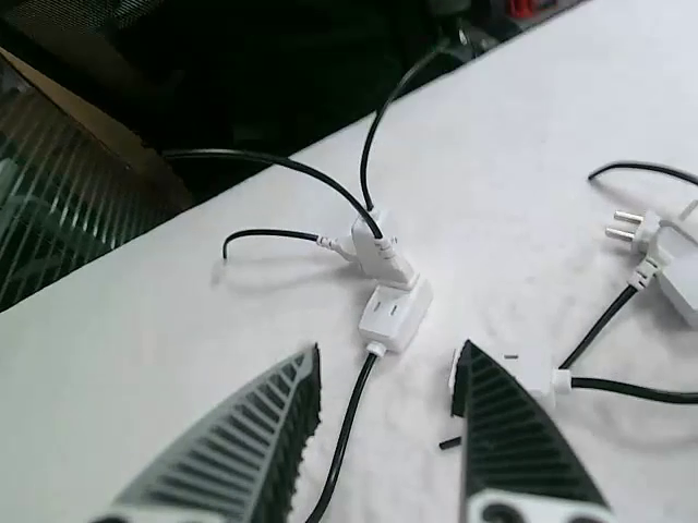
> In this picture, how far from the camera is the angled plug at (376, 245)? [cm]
26.9 cm
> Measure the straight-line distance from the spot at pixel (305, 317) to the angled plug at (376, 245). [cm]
7.6 cm
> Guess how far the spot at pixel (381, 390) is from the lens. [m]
0.263 m
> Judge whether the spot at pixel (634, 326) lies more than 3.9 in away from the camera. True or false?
true
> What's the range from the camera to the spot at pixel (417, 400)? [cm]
25.2 cm
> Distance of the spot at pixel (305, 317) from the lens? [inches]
12.4 in
